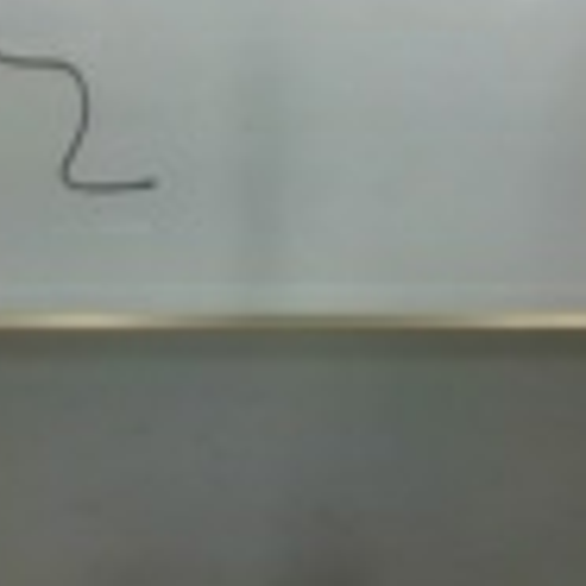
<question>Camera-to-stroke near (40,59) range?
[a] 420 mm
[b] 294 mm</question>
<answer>[b] 294 mm</answer>
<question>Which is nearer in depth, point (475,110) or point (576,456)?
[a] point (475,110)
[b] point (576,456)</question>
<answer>[a] point (475,110)</answer>
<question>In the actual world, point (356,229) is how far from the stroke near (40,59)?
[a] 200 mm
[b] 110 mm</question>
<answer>[b] 110 mm</answer>
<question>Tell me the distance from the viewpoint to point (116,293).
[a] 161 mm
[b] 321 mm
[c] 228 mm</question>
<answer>[b] 321 mm</answer>
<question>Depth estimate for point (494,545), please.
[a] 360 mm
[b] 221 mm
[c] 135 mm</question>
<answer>[a] 360 mm</answer>
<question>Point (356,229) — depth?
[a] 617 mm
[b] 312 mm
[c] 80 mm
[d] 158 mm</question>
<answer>[b] 312 mm</answer>
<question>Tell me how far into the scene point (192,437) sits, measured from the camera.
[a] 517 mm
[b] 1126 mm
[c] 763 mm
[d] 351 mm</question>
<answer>[d] 351 mm</answer>
